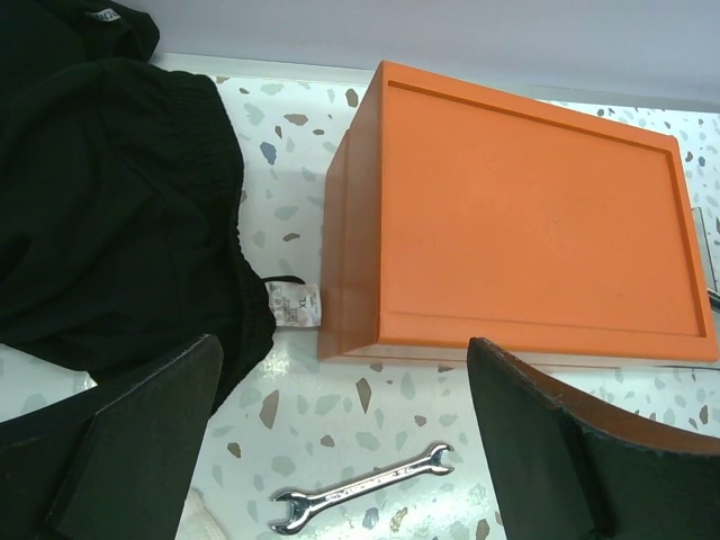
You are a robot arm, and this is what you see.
how much left or right till im lined up with the silver wrench at pixel 306,503
A rough figure will do.
=> 0.04 m to the left
What depth does the camera see the silver wrench at pixel 306,503 at? A rough figure will do.
=> 0.31 m
lateral delta fingertips to the orange box at pixel 523,224
A rough figure will do.
=> 0.10 m to the right
In gripper-forward terms, how far away is the orange box at pixel 523,224 from the tips? A rough figure will do.
=> 0.11 m
